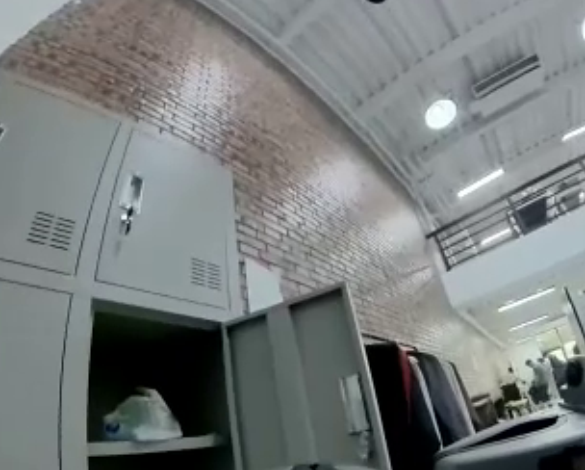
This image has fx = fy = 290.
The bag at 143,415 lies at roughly 38 centimeters from the camera.
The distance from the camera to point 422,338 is 258 centimeters.
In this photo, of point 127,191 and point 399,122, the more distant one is point 399,122.
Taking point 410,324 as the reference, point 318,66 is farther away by 171 centimeters.
